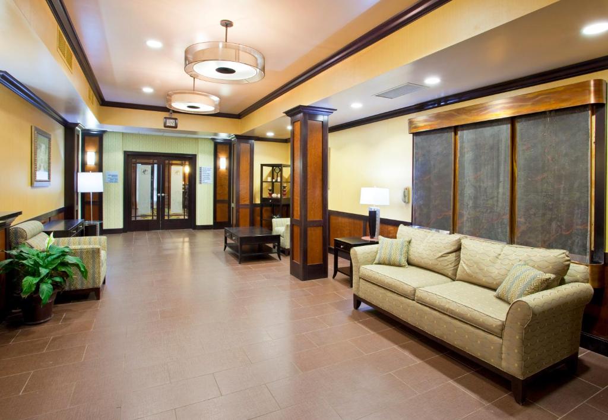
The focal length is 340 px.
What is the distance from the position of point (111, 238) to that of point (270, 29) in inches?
283

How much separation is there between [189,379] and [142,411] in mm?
411

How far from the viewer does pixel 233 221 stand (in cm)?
911

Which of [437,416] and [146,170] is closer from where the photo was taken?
[437,416]

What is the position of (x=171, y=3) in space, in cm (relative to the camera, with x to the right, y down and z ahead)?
(-124, -193, 322)

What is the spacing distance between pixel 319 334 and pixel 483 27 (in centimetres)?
295

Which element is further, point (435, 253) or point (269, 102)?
point (269, 102)

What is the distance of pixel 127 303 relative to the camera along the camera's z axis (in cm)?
416

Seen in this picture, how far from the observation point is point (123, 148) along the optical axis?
373 inches

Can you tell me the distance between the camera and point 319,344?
3.15 m

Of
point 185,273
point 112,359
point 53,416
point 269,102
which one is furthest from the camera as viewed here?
point 269,102

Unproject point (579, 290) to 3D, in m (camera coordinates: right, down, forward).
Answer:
(2.09, 0.61, 2.61)

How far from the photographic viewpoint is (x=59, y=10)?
323 cm

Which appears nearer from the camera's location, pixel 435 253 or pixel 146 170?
pixel 435 253

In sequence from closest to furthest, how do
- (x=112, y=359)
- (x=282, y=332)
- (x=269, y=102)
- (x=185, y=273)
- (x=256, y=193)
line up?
(x=112, y=359)
(x=282, y=332)
(x=185, y=273)
(x=269, y=102)
(x=256, y=193)

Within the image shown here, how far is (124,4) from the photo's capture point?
3.25 m

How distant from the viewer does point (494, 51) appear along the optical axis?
2959 mm

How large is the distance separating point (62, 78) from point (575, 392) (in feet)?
18.6

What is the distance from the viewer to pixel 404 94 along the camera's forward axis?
14.4ft

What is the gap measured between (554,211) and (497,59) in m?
1.59

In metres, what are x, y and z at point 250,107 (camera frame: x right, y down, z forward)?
(-1.19, -2.27, 7.64)

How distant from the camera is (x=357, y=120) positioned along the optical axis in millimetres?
6391

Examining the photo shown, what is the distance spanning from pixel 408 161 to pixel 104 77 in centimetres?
504
